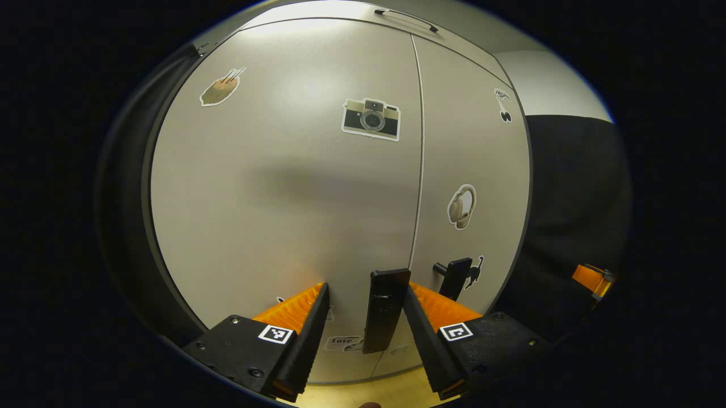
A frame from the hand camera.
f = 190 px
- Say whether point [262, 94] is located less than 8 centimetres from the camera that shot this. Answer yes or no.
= no
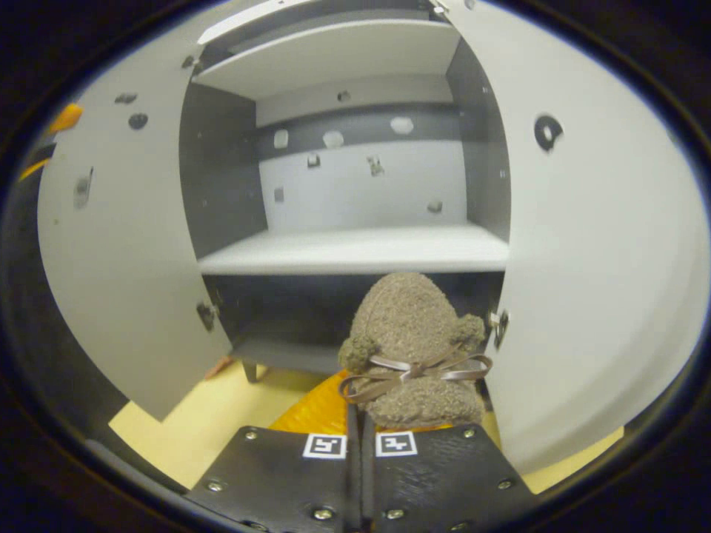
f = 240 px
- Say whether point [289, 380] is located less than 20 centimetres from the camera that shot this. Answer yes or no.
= no
